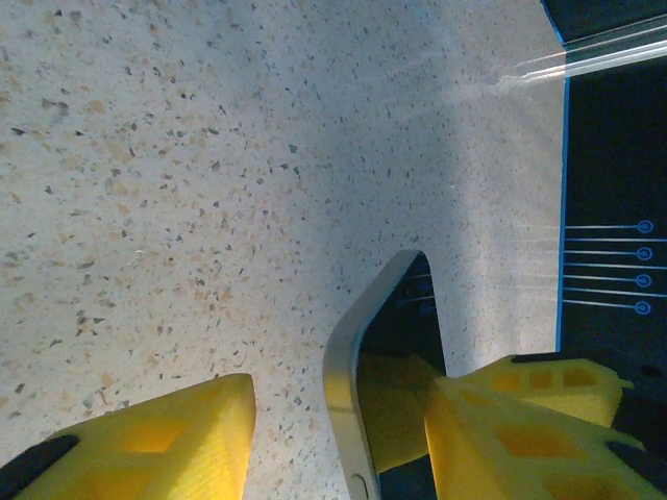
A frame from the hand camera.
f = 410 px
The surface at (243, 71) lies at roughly 147 mm from the camera.
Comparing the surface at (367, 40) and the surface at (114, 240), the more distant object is the surface at (367, 40).
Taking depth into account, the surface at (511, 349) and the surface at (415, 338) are 325 mm apart.
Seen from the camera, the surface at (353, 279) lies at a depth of 200 mm.
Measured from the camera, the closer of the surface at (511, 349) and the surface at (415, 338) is the surface at (415, 338).
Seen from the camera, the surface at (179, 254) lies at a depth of 130 mm.
